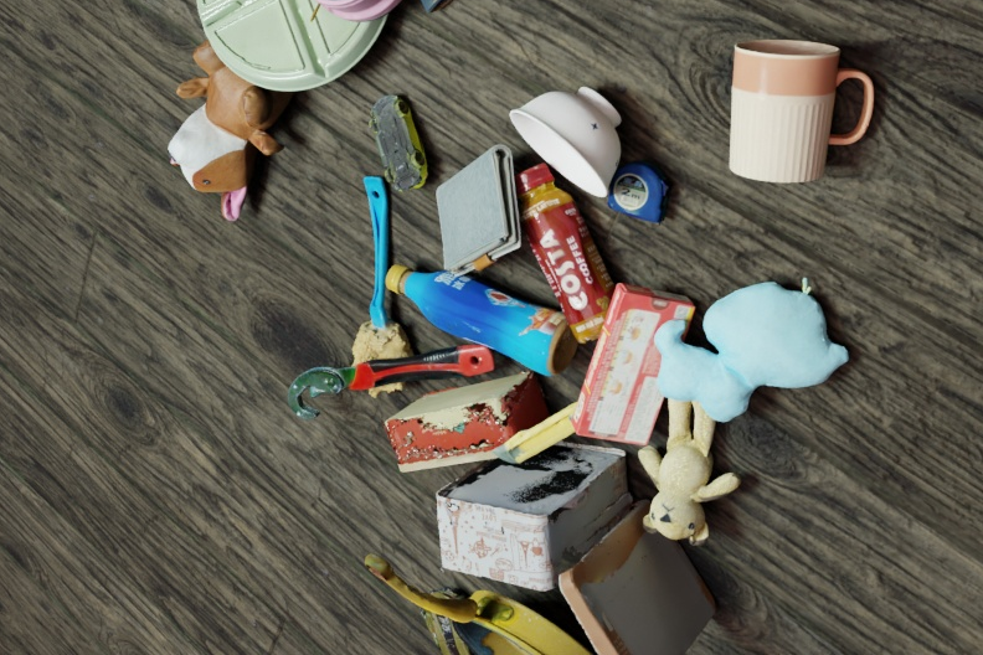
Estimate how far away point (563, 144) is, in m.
1.026
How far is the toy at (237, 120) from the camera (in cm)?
129.6
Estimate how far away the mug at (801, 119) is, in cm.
94.5
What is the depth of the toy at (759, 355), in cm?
102.2
